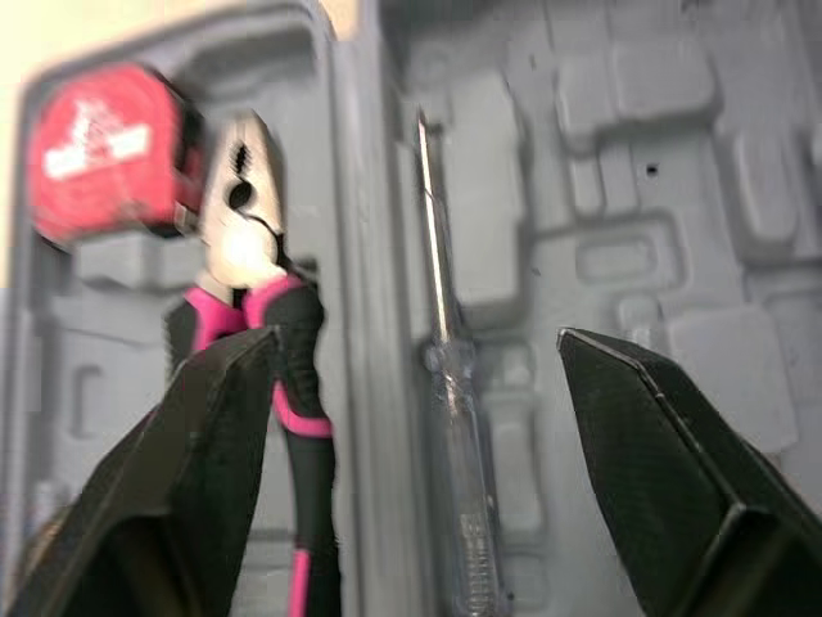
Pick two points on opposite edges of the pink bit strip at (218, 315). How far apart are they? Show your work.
Real span ≈ 1.1 cm
Opposite edges: (199, 319), (242, 312)
Span in the image = √((242 − 199)² + (319 − 312)²) = 44 px
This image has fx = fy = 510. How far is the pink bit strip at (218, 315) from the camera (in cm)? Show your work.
Distance = focal length × real span / span in the image = 510 × 1.1 / 44 = 12.8 cm
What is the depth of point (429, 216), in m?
0.129
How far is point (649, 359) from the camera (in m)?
0.074
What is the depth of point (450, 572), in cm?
12.1
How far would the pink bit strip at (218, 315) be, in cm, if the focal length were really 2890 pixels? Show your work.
Distance = focal length × real span / span in the image = 2890 × 1.1 / 44 = 72.3 cm
